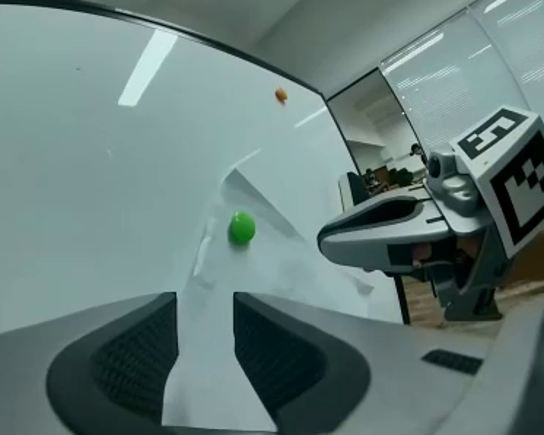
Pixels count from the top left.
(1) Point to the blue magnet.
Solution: Not in the image.
